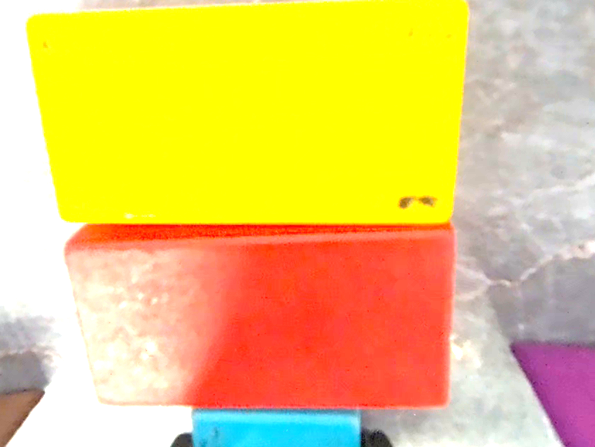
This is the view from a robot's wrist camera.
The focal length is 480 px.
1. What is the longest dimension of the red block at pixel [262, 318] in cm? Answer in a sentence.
I'd say 6.0 cm.
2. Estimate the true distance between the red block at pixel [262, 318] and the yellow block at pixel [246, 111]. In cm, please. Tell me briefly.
Somewhere around 3.0 cm.
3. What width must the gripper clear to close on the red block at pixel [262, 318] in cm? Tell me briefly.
About 2.9 cm, judging by the image.
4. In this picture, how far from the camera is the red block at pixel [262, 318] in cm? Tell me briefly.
Approximately 7.5 cm.
